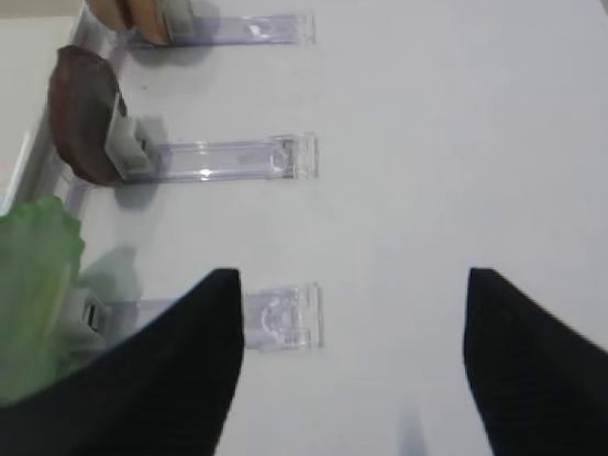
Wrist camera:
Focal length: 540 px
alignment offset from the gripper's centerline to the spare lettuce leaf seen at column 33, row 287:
Left 0.156 m; down 0.073 m.
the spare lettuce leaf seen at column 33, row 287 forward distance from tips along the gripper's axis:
0.126 m.
